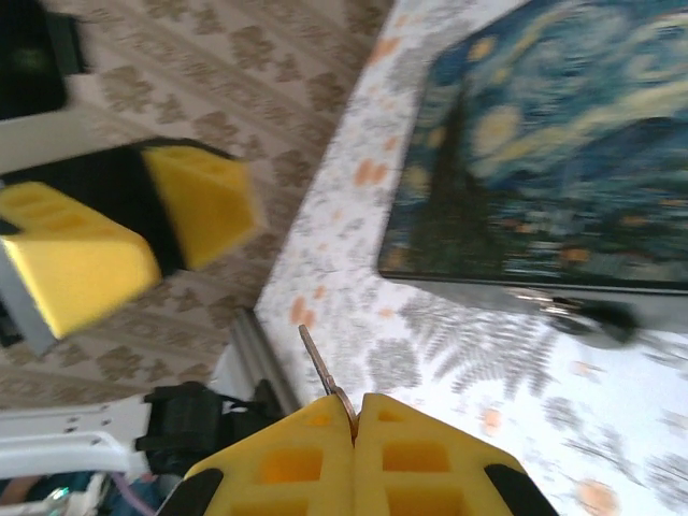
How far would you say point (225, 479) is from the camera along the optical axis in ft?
0.199

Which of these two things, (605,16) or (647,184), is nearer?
(647,184)

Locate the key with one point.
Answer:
(320,360)

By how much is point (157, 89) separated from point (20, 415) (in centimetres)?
45.6

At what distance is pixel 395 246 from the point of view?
28.1 centimetres

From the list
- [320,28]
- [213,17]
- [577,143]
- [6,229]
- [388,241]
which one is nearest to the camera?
[6,229]

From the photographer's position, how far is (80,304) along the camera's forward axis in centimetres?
12.4

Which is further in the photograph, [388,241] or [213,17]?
[213,17]

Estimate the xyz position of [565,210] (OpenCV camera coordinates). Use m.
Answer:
(0.097, -0.021, 0.184)

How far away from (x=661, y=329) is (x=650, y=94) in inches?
4.56

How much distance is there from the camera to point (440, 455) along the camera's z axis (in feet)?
0.229

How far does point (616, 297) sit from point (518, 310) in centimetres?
10.8

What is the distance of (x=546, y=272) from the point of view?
18.3 cm

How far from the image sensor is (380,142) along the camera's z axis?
1.736ft

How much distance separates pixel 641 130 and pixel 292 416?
0.175 meters

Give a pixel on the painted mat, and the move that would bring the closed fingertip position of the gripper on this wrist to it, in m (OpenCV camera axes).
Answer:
[559, 162], offset (0.098, -0.080, 0.101)

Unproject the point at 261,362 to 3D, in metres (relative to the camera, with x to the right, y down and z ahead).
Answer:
(-0.124, 0.153, 0.611)

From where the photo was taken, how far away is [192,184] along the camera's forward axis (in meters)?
0.169

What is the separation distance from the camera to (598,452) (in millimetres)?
219
